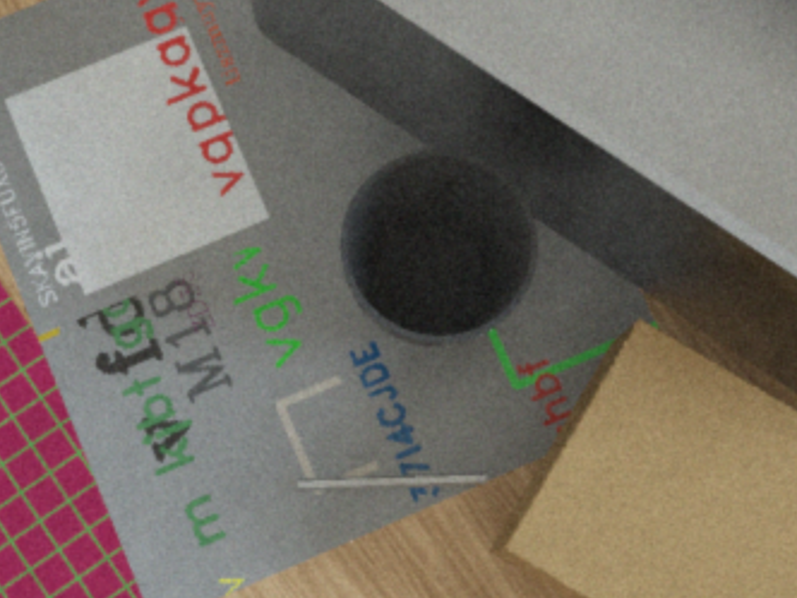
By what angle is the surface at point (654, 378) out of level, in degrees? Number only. 0
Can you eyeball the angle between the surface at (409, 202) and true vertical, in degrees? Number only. 15
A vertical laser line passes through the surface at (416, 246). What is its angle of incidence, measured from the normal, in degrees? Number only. 0
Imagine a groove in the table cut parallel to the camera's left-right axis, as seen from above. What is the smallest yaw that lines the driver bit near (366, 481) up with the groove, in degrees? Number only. 2
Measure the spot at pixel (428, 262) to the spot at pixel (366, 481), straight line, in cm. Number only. 10
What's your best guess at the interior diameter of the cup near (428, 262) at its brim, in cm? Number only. 7
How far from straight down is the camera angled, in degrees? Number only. 12
